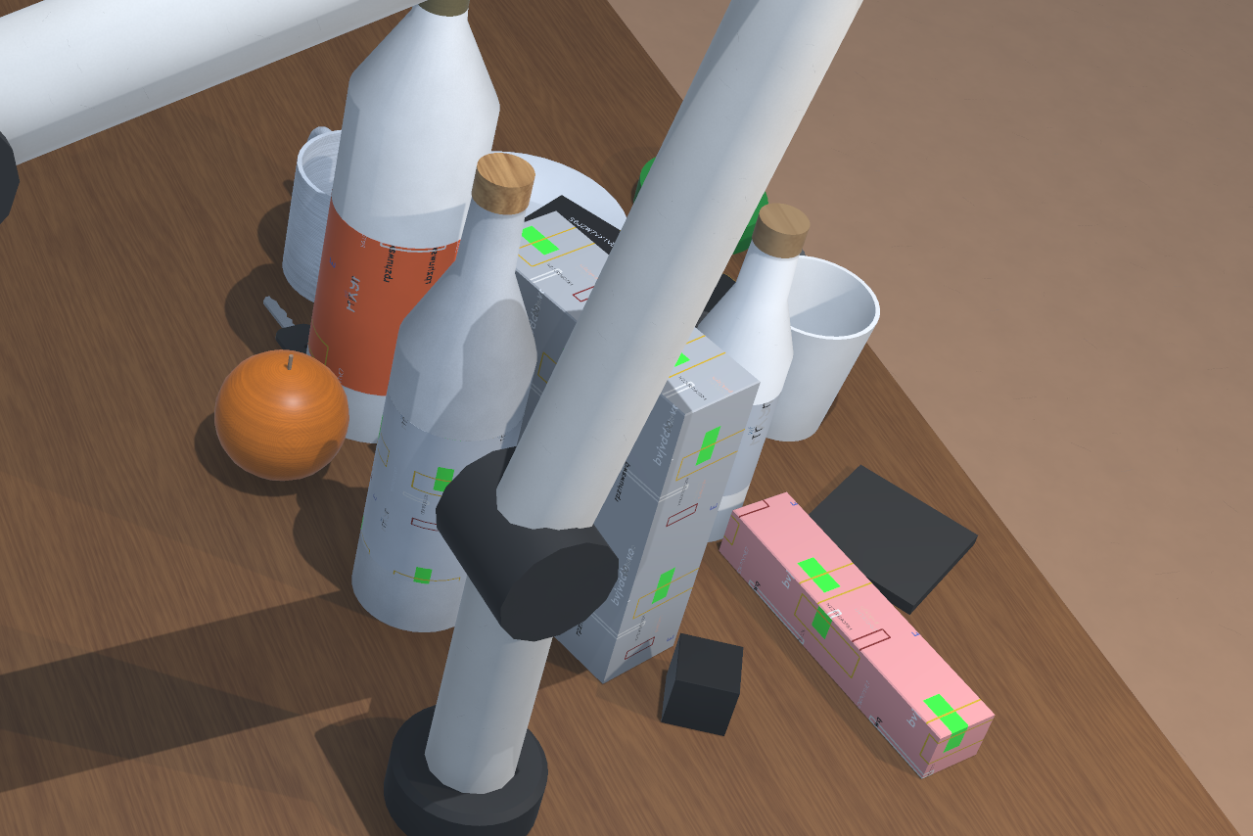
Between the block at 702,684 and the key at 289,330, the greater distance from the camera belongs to the key.
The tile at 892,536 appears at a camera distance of 143 centimetres.
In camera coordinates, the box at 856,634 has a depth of 131 centimetres.
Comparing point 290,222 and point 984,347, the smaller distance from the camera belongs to point 290,222.
